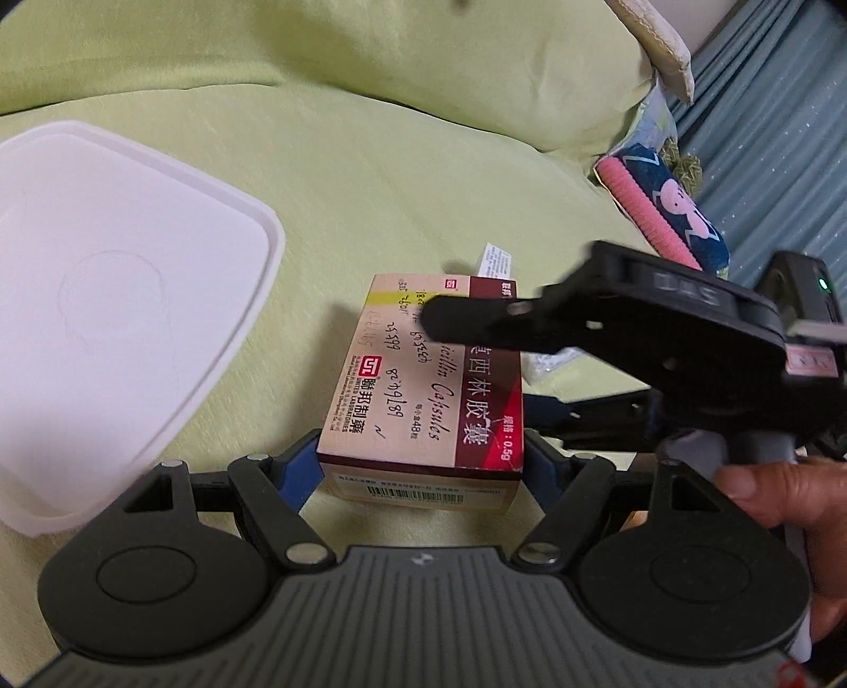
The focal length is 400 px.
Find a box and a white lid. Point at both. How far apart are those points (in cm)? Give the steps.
Box: at (424, 421), depth ≈ 12.7 cm
White lid: at (139, 268), depth ≈ 17.5 cm
Gap in the image plane ≈ 17.1 cm
Depth gap = 17.5 − 12.7 = 4.8 cm
Distance = √(gap in the image plane² + depth gap²) = √(17.1² + 4.8²) = 17.8 cm
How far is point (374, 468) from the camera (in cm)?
12.0
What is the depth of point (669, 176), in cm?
98.8
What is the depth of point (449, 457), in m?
0.12
